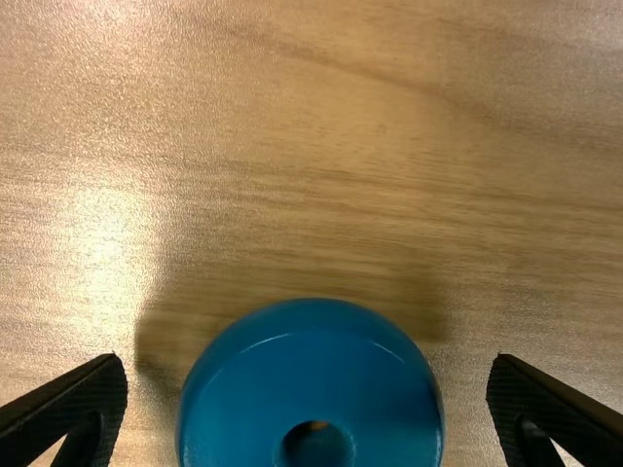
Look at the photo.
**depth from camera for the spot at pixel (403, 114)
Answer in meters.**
0.095 m

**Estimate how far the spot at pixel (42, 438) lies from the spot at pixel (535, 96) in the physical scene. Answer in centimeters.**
13.2 cm

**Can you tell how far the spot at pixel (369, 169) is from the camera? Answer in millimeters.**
97 mm

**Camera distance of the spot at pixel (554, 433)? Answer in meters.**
0.069 m

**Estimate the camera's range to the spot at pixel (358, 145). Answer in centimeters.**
9.6 cm

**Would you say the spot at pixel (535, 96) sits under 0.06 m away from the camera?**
no

